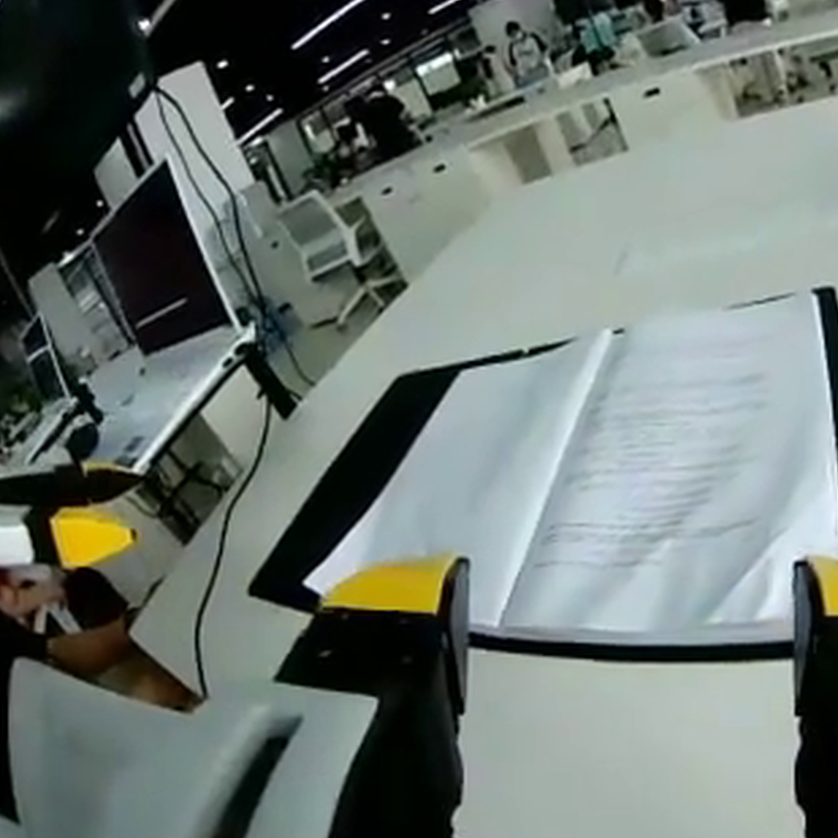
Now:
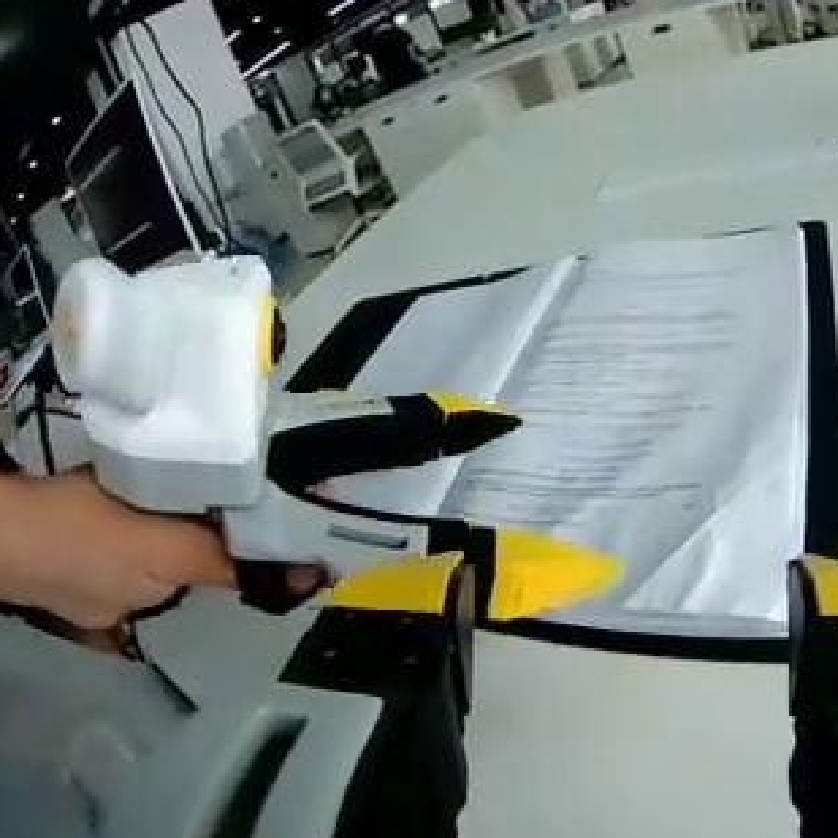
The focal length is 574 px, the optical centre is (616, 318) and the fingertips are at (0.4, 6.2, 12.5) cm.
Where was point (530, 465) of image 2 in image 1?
[603, 517]
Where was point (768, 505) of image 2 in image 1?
[816, 533]
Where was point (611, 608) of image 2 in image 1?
[691, 626]
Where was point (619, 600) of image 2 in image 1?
[699, 620]
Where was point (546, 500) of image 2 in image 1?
[623, 545]
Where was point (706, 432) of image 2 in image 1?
[757, 478]
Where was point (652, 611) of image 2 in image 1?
[727, 624]
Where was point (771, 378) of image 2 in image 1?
[806, 427]
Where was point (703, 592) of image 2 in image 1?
[769, 606]
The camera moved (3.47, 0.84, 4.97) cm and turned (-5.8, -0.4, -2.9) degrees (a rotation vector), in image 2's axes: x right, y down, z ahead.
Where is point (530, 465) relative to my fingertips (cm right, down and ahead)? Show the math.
Match in image 1: (603, 517)
Lens distortion: small
Without the rotation = (603, 517) rotated by (5.8, 0.4, 2.9) degrees = (599, 453)
Disparity in x = 599 − 530 = 69 px
Pixels from centre = 599 − 616 = -17 px
Depth = (focal length × move right − pixels from centre × move ahead) / disparity = (574 × 3.47 − (-17) × 4.97) / 69 = (1991.78 − (-84.49)) / 69 = 2076.27 / 69 = 30.1 cm
Right of the camera ≈ -4.7 cm
Down from the camera ≈ 7.9 cm
From the fingertips = (right, down, depth) − fingertips = (-4.7, 7.9, 30.1) − (0.4, 6.2, 12.5) = (-5.1, 1.7, 17.6) cm
Is that point where the fingertips would close? no
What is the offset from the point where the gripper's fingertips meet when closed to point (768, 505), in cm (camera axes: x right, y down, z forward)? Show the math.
Match in image 1: (816, 533)
Lens distortion: too large to triangulate
Estimated depth ≈ 22.1 cm
Right of the camera ≈ 6.2 cm
Down from the camera ≈ 7.7 cm
From the fingertips = (right, down, depth) − fingertips = (6.2, 7.7, 22.1) − (0.4, 6.2, 12.5) = (5.8, 1.5, 9.6) cm
Is that point where the fingertips would close? no
